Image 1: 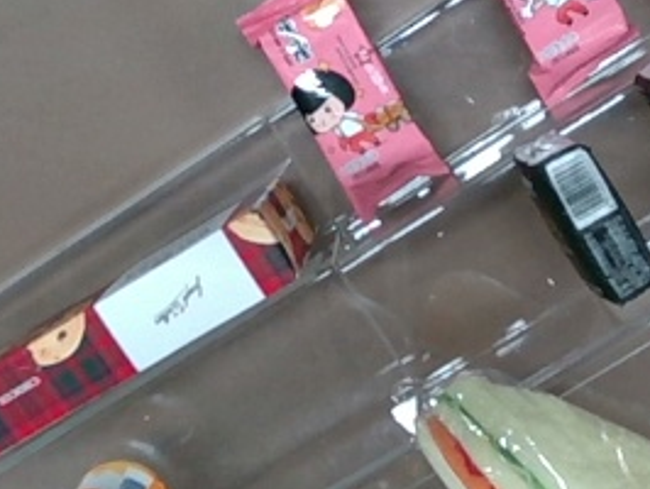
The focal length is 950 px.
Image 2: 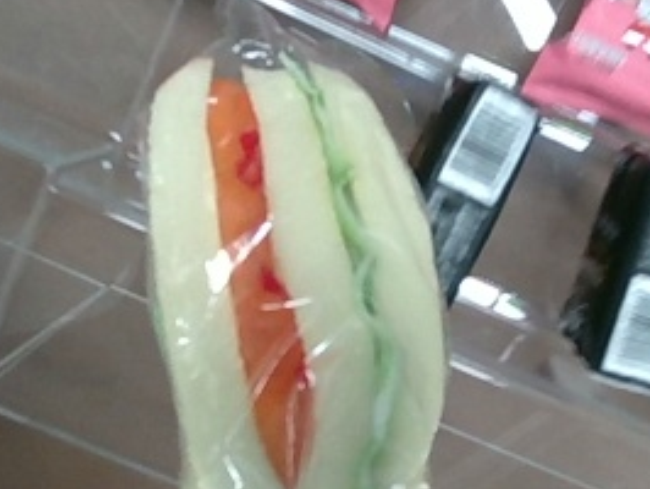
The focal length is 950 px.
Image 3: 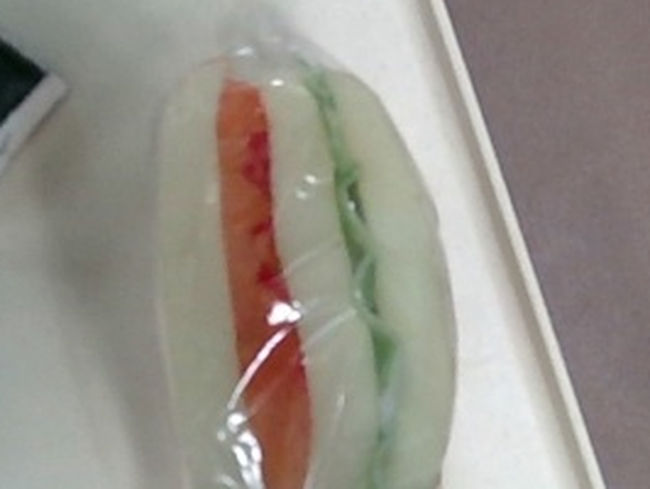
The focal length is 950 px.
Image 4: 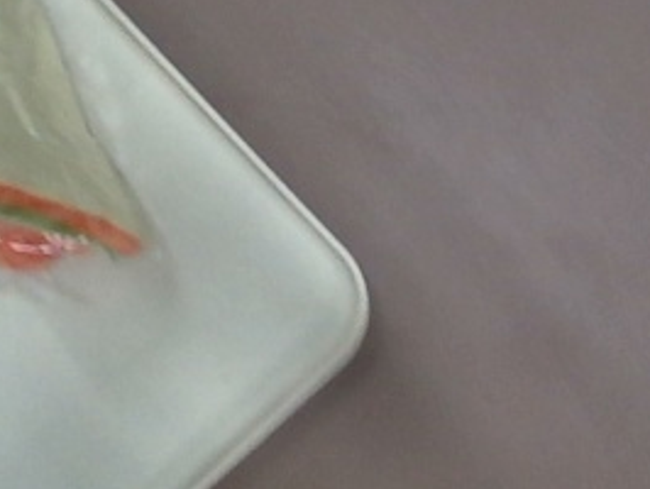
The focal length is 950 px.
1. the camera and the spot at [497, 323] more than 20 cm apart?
Yes.
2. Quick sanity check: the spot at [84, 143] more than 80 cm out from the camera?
No.
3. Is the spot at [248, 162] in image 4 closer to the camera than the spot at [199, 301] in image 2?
No.
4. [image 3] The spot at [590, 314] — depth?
25.2 cm.
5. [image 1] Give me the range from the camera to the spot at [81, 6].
53.9 cm.
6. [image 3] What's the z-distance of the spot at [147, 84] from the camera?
24.9 cm.
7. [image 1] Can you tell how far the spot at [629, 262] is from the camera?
39.5 cm.
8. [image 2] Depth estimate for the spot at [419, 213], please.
15.6 cm.
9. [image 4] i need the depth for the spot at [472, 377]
41.3 cm.
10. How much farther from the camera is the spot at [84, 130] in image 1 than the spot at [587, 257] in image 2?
23.3 cm.
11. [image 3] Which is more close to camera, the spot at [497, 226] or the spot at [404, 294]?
The spot at [404, 294].
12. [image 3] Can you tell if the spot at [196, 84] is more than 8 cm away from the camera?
Yes.
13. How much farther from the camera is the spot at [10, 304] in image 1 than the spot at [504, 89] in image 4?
17.8 cm.
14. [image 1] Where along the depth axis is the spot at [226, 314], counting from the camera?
45.0 cm.
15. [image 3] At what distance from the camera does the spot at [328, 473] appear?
13.4 cm.
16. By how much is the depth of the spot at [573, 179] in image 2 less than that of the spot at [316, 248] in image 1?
8.2 cm.
